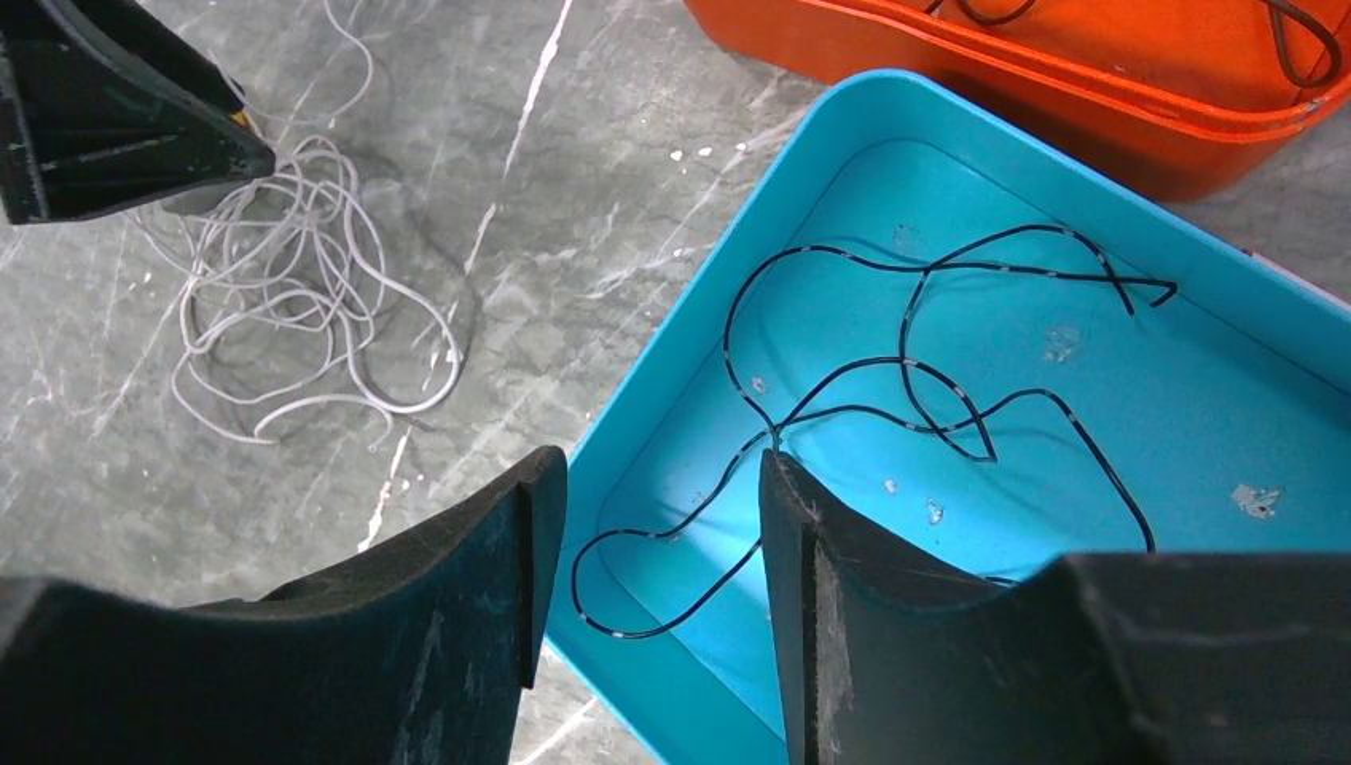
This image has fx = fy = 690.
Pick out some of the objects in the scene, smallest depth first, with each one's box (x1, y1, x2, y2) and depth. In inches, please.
- orange plastic bin: [685, 0, 1351, 201]; 6.4 in
- blue plastic bin: [548, 72, 1351, 765]; 7.4 in
- orange plastic bin: [833, 0, 1351, 132]; 7.4 in
- white cable: [131, 135, 462, 449]; 12.5 in

